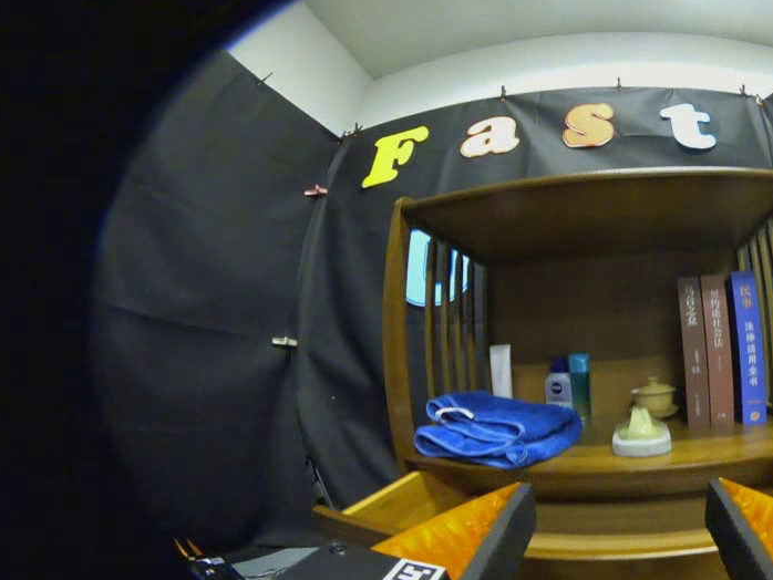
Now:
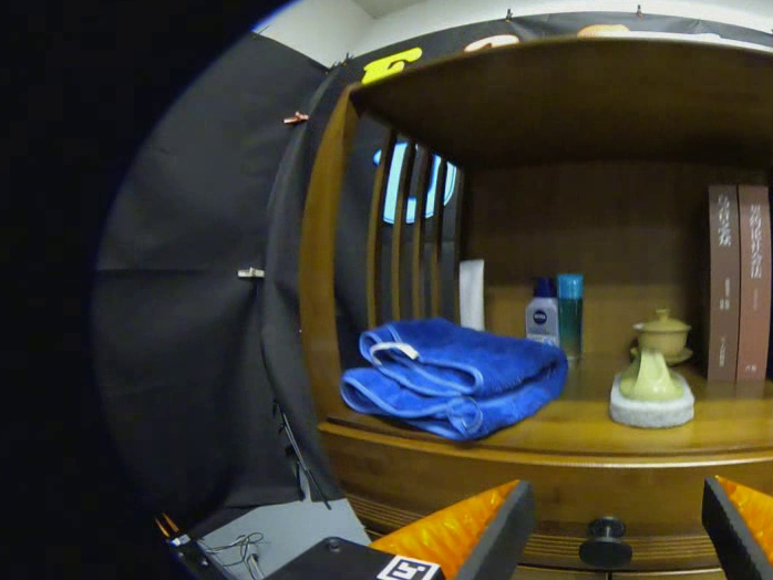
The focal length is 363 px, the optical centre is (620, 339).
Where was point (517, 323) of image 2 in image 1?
[539, 393]
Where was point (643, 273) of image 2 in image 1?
[635, 348]
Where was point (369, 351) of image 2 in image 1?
[435, 413]
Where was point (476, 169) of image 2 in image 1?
[496, 265]
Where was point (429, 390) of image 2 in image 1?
[486, 438]
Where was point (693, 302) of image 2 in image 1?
[676, 368]
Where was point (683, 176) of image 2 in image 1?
[663, 263]
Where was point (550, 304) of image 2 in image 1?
[564, 378]
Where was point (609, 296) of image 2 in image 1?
[610, 368]
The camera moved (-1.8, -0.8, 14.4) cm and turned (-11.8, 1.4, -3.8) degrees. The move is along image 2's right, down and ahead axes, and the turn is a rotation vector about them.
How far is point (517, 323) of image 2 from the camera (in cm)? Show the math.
In image 1: (539, 393)
Lens distortion: too large to triangulate
Depth by eye ≈ 58.2 cm
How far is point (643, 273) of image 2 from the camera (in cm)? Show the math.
In image 1: (635, 348)
Lens distortion: too large to triangulate
Depth by eye ≈ 56.7 cm
